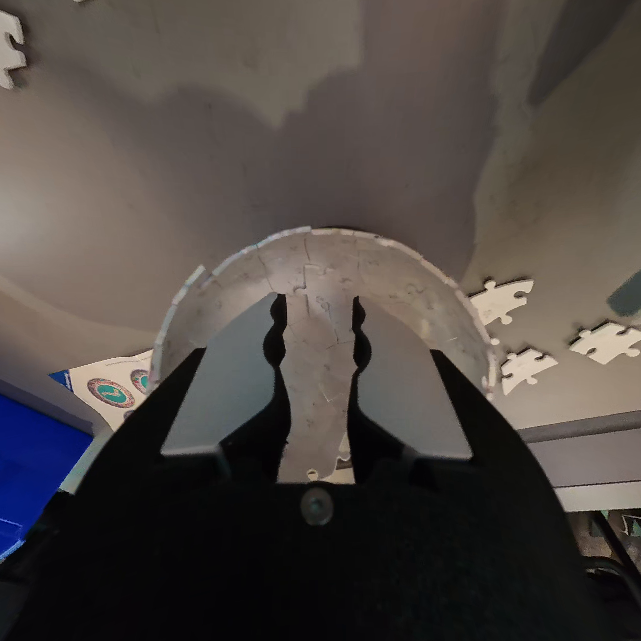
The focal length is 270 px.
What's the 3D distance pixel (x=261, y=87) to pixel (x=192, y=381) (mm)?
Estimated: 126 millimetres.
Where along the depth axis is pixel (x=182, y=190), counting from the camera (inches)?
Estimated at 5.8 inches.
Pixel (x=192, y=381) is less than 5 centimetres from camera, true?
no
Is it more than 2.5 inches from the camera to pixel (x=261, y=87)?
yes
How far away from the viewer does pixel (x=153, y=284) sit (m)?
It's roughly 0.186 metres from the lens.
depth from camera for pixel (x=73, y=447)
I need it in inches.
It's about 12.4 inches away.
